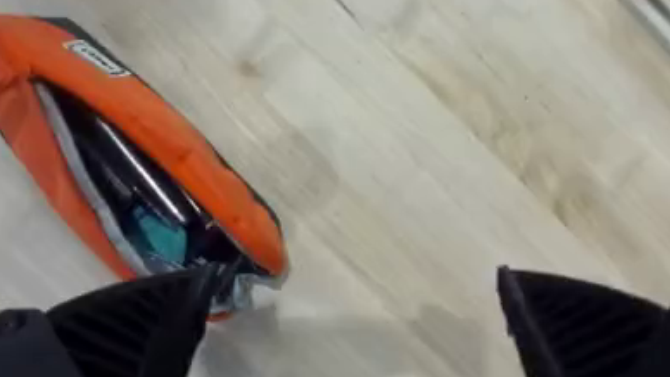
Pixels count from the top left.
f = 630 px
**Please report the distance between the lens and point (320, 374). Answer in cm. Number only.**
42.9

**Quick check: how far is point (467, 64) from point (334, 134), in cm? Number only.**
11.5

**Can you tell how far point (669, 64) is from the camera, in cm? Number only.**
49.9

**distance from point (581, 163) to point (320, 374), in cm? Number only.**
25.0

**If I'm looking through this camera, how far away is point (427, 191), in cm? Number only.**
45.8

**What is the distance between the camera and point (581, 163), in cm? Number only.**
47.7

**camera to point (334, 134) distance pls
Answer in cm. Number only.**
45.6

